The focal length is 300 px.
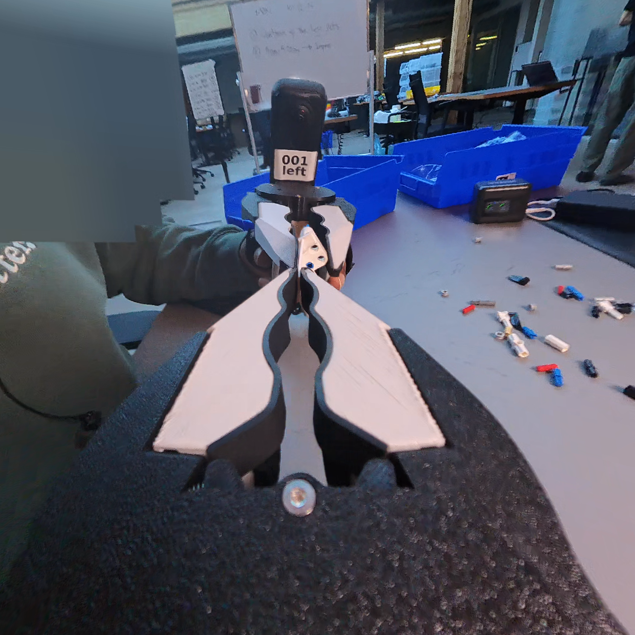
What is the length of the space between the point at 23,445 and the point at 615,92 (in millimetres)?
3700

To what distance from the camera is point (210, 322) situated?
36.8 cm

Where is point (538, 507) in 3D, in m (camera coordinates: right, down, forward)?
(0.039, 0.034, 0.058)

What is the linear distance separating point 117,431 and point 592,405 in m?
0.29

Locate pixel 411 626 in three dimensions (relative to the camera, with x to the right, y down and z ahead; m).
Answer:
(0.012, 0.039, 0.042)

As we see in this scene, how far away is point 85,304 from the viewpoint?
8.81 inches

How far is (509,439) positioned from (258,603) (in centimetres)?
5.7

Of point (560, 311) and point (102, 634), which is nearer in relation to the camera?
point (102, 634)

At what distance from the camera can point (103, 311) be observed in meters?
0.25

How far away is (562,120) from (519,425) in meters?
6.35

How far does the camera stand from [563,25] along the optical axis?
4.20 metres

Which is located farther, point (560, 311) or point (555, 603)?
point (560, 311)

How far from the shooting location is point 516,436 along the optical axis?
0.22m

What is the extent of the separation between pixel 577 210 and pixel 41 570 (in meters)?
0.65

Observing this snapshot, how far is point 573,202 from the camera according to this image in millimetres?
480

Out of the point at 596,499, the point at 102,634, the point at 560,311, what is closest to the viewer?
the point at 102,634

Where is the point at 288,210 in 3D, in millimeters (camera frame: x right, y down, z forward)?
(-24, -86, 232)

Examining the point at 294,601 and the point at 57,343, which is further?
the point at 57,343

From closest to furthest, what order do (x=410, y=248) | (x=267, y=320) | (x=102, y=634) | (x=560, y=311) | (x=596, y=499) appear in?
(x=102, y=634)
(x=267, y=320)
(x=596, y=499)
(x=560, y=311)
(x=410, y=248)

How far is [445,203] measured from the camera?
59.5cm

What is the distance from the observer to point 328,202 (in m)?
0.26

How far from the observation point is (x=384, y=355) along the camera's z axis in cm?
8.9
